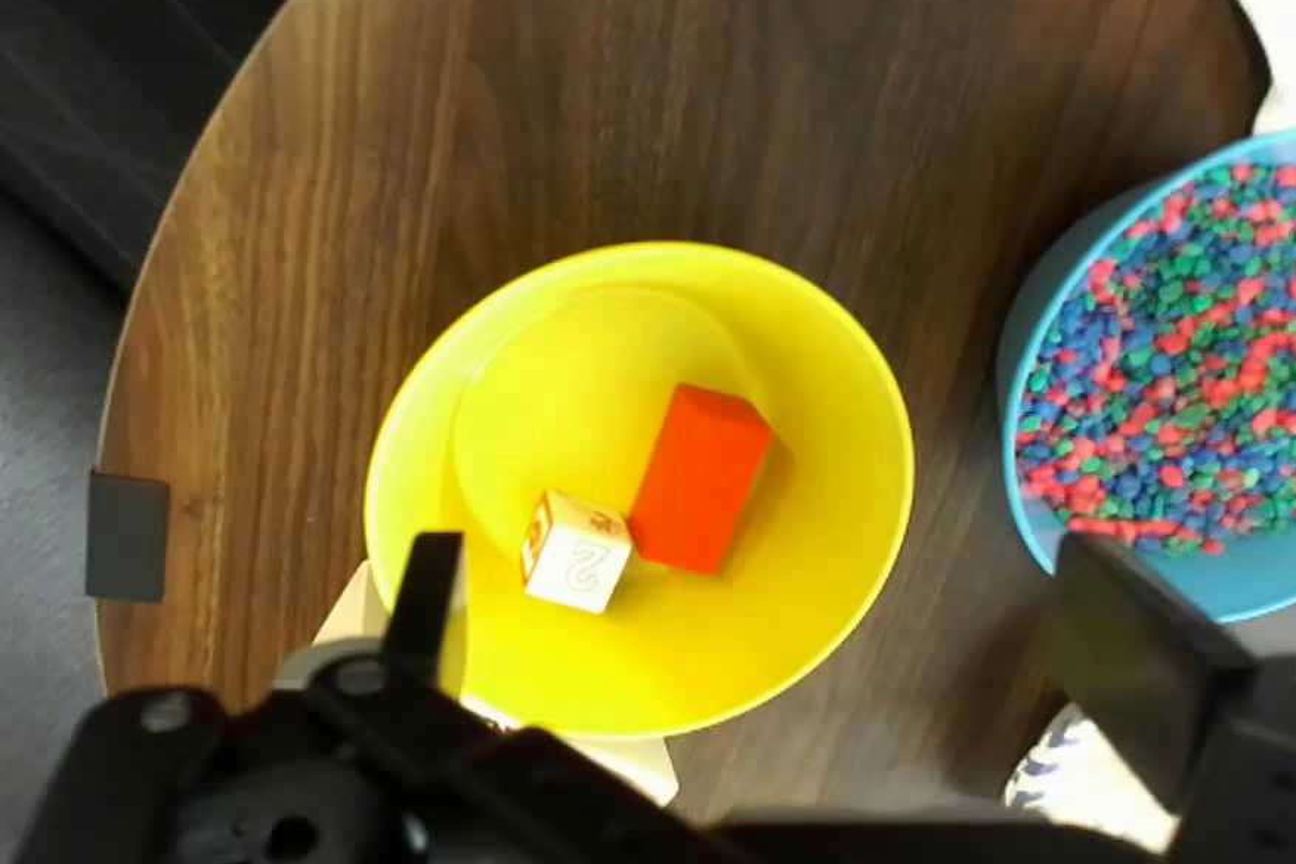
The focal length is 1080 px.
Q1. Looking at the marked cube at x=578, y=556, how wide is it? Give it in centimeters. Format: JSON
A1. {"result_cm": 3.7}

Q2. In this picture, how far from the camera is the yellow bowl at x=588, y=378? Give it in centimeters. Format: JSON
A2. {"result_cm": 39.1}

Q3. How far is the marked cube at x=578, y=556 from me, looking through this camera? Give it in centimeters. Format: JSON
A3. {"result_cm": 38.4}

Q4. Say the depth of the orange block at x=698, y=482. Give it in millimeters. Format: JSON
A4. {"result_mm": 378}

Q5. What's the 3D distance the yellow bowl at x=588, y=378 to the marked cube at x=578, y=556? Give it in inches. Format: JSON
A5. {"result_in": 2.5}

